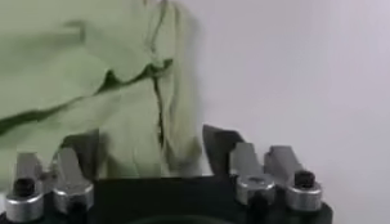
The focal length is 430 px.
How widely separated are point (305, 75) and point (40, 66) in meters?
0.194

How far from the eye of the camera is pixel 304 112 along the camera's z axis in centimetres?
28.3

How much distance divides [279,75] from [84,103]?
14.4 centimetres

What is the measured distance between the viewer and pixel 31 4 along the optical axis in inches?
14.58

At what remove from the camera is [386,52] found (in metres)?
0.371

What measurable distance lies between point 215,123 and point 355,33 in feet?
0.683

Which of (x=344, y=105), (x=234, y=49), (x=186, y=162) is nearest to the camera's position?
(x=186, y=162)

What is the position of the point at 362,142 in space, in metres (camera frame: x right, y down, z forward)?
(0.099, 0.017, 0.264)

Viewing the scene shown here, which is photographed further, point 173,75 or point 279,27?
point 279,27

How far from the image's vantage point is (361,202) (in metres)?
0.222

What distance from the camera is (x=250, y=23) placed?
390mm

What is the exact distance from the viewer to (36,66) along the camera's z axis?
29.3 centimetres

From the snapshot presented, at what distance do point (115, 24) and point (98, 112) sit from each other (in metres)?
0.110

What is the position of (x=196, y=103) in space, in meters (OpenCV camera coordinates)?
(0.000, -0.006, 0.276)

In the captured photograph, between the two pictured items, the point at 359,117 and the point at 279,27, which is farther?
the point at 279,27

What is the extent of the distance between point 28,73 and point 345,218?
0.213 m

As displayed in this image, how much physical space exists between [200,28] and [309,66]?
0.321 feet

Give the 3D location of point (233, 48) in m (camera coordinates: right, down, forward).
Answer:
(0.031, -0.052, 0.347)

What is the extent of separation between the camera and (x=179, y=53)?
12.77 inches

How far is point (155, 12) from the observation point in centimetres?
37.5

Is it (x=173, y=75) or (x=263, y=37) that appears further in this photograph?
(x=263, y=37)

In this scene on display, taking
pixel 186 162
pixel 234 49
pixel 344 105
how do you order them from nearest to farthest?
pixel 186 162
pixel 344 105
pixel 234 49

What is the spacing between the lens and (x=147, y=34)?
345 mm
